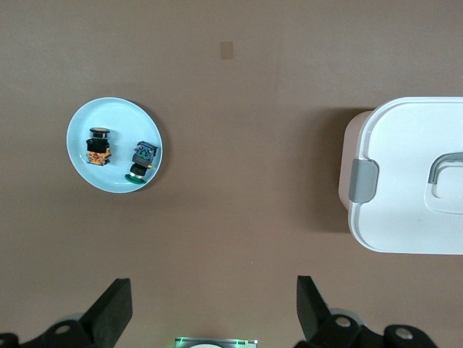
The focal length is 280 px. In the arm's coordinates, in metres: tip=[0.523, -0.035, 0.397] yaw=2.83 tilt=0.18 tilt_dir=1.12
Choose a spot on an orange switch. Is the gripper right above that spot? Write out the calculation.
Orange switch: pixel (100, 145)
Going straight down, the gripper lands at: (233, 154)
Gap right in the image ≈ -0.249 m
Gap up in the image ≈ 0.027 m
Image right, in the arm's axes = (cos(yaw), sin(yaw)) = (cos(2.83), sin(2.83)) = (-0.952, 0.307)
Image up, in the arm's axes = (-sin(yaw), cos(yaw)) = (-0.307, -0.952)
Move = gap right * image right + gap up * image up = -0.249 * (-0.952, 0.307) + 0.027 * (-0.307, -0.952) = (0.229, -0.102) m
Goal = tip + move = (0.523, -0.035) + (0.229, -0.102) = (0.752, -0.137) m
Length of the move = sqrt(0.229^2 + (-0.102)^2) = 0.251 m
Lined up (within 0.02 m)? 0.251 >= 0.02, so no
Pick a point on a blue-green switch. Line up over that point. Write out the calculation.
Blue-green switch: pixel (142, 160)
Going straight down, the gripper lands at: (233, 154)
Gap right in the image ≈ -0.171 m
Gap up in the image ≈ -0.005 m
Image right, in the arm's axes = (cos(yaw), sin(yaw)) = (cos(2.83), sin(2.83)) = (-0.952, 0.307)
Image up, in the arm's axes = (-sin(yaw), cos(yaw)) = (-0.307, -0.952)
Move = gap right * image right + gap up * image up = -0.171 * (-0.952, 0.307) + (-0.005) * (-0.307, -0.952) = (0.164, -0.048) m
Goal = tip + move = (0.523, -0.035) + (0.164, -0.048) = (0.687, -0.083) m
Length of the move = sqrt(0.164^2 + (-0.048)^2) = 0.171 m
Already lined up (within 0.02 m)? 0.171 >= 0.02, so no
